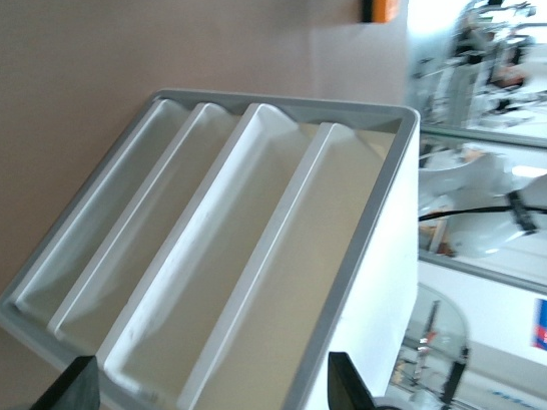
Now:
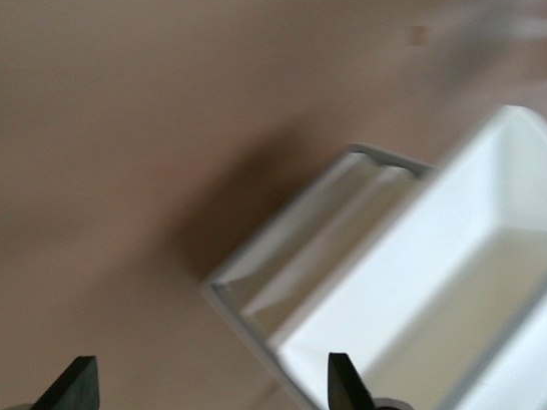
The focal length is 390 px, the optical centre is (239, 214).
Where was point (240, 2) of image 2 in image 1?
out of view
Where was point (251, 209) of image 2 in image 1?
[38, 192]
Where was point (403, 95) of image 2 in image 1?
[203, 35]
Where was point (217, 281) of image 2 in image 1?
[12, 299]
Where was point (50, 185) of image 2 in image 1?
out of view
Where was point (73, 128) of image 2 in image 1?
out of view
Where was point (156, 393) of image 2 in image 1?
out of view
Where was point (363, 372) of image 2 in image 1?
[222, 353]
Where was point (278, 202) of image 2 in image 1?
[76, 179]
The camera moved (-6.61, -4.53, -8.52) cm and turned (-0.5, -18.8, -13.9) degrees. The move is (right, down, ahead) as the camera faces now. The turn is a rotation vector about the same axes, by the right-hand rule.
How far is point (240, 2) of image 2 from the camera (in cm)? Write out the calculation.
Same point in image 1: out of view, so can't triangulate
Depth by eye ~ 36.6 cm
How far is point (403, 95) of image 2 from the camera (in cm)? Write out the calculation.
Same point in image 1: (203, 35)
Lens distortion: small
Without the rotation = (203, 35) rotated by (0.5, 18.8, 13.9) degrees = (379, 36)
Shift in y = 36 - 95 = -59 px
Pixels from centre = 36 - 214 = -178 px
Depth = (focal length * move down - pixels from centre * move ahead) / shift = (390 * (-4.53) - (-178) * (-8.52)) / (-59) = (-1766.7 - 1516.56) / (-59) = -3283.26 / (-59) = 55.6 cm
